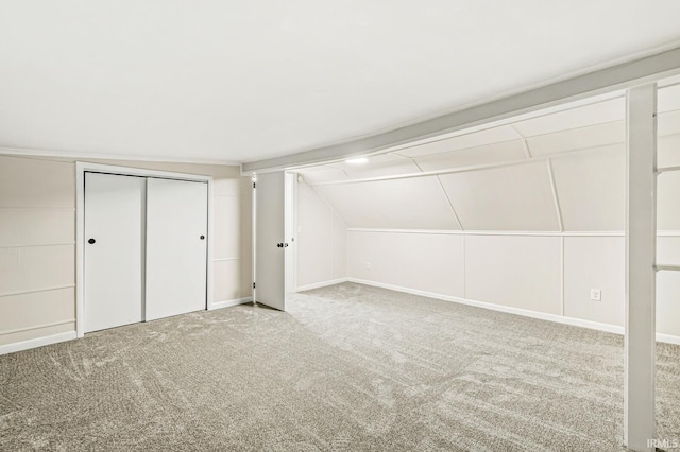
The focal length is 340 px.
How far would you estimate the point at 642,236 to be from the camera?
187 cm

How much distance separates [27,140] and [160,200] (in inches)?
56.9

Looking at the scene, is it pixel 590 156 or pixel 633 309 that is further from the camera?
pixel 590 156

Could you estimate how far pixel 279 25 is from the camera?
1.46 metres

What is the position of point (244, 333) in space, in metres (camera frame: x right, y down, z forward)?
(-1.08, 1.22, 3.83)

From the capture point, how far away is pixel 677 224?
3266mm

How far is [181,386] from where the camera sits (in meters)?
2.65

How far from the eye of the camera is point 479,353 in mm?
3225

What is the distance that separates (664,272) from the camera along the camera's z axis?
339 cm

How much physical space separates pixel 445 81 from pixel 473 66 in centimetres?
22

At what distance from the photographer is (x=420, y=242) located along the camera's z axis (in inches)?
219

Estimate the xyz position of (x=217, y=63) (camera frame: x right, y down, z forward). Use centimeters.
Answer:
(-65, -87, 180)

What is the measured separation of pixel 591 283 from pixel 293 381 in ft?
11.5

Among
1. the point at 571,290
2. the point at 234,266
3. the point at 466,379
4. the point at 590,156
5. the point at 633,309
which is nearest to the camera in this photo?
the point at 633,309

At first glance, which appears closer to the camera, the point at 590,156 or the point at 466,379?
the point at 466,379

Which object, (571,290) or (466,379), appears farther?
(571,290)

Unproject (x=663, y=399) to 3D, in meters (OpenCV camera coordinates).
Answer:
(2.28, 1.23, 2.38)

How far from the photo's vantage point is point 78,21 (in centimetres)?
139

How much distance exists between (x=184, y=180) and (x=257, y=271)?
1677 mm

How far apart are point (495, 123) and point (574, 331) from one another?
274 cm

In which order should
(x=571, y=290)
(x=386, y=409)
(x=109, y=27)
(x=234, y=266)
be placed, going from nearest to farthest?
(x=109, y=27), (x=386, y=409), (x=571, y=290), (x=234, y=266)

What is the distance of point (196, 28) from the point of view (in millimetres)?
1463

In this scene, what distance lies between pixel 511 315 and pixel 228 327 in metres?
3.58
